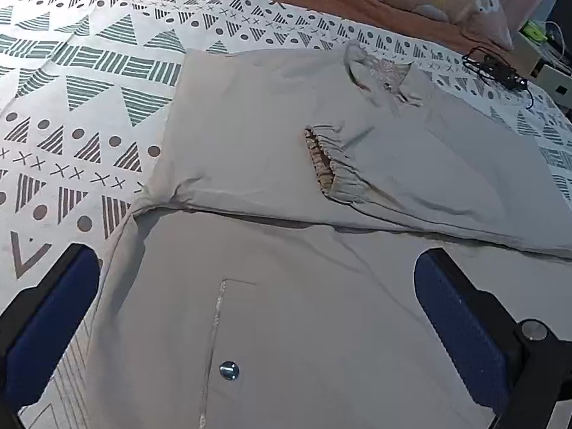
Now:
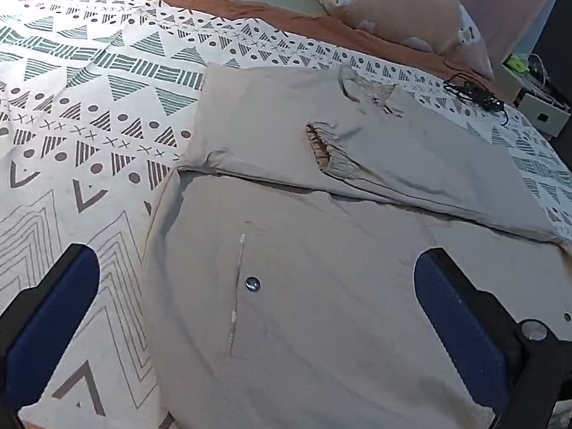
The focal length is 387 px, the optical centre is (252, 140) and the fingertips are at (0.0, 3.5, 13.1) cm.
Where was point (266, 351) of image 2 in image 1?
out of view
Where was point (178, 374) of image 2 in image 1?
out of view
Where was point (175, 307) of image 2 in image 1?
[128, 412]
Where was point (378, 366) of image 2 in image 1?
out of view
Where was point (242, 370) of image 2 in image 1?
out of view
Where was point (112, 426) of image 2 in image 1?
out of view
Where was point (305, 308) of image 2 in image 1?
[294, 398]
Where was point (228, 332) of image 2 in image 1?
out of view
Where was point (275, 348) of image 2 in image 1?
out of view
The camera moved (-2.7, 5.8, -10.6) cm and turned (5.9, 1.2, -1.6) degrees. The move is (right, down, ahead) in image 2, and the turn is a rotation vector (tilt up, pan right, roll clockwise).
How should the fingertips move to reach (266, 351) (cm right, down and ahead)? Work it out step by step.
In image 1: out of view, so can't triangulate
Depth ~ 26.5 cm
Right of the camera ~ 1.0 cm
Down from the camera ~ 16.2 cm
From the fingertips = (right, down, depth) - fingertips = (1.0, 16.2, 26.5) - (0.0, 3.5, 13.1) = (1.0, 12.7, 13.4) cm
Between the fingers? no
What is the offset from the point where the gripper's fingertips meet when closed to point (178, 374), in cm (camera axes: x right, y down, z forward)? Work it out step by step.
In image 1: out of view, so can't triangulate
Depth ~ 22.6 cm
Right of the camera ~ -5.1 cm
Down from the camera ~ 16.0 cm
From the fingertips = (right, down, depth) - fingertips = (-5.1, 16.0, 22.6) - (0.0, 3.5, 13.1) = (-5.1, 12.5, 9.5) cm
Between the fingers? no
